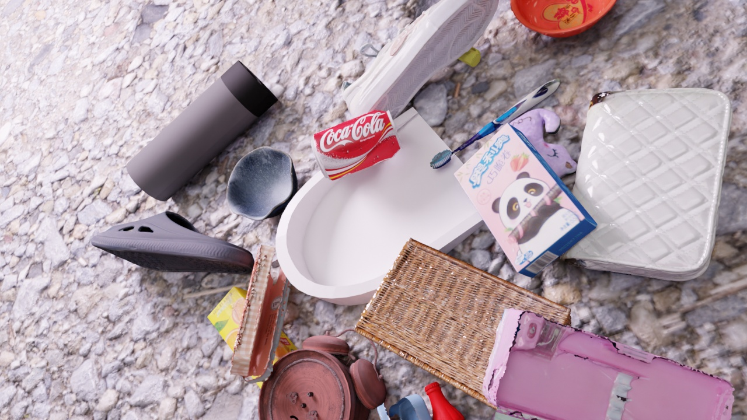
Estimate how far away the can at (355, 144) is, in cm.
67.6
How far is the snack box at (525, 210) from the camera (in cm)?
57.7
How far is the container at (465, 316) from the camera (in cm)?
55.1
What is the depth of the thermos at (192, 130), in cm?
82.6
